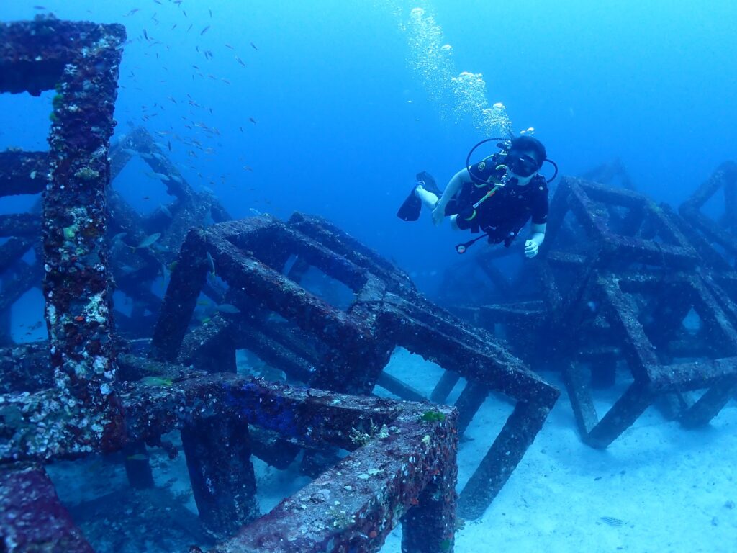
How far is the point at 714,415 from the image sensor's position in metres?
7.59

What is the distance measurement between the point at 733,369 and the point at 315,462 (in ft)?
23.2

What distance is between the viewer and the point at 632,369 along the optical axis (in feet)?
20.6

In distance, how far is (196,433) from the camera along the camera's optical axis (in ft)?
11.8

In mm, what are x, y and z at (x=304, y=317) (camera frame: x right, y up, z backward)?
(-718, -461, -4324)

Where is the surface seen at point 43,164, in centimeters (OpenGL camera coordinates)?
(-358, 123, -428)

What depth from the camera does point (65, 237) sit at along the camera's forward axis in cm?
232

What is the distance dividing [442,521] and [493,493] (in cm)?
338

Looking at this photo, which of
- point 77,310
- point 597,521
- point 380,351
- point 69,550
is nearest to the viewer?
point 69,550

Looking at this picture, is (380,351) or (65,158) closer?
(65,158)

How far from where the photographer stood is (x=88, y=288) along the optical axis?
2.31 metres

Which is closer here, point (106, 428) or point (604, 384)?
point (106, 428)

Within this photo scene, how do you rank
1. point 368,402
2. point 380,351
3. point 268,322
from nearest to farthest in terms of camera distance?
point 368,402 → point 380,351 → point 268,322

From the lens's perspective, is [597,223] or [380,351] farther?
[597,223]

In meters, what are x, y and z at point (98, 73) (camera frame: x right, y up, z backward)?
(-1.98, 1.49, -2.85)

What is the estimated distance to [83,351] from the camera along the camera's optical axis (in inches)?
88.8

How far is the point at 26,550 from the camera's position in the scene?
4.77 feet

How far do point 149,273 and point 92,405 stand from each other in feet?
25.2

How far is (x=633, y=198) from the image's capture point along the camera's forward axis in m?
10.2

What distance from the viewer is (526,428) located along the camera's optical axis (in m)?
5.17

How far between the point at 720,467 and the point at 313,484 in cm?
827

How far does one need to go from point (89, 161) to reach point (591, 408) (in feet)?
28.2

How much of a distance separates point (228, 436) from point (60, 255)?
2.07m
